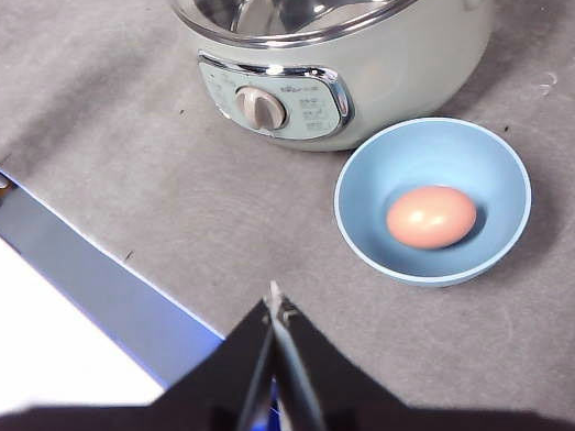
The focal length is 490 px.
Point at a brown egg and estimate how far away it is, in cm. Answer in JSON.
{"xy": [432, 217], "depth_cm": 33.2}
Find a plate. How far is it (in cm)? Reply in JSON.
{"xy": [376, 172], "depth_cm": 36.7}
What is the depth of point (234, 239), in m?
0.414
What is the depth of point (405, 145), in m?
0.360
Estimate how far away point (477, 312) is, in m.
0.332
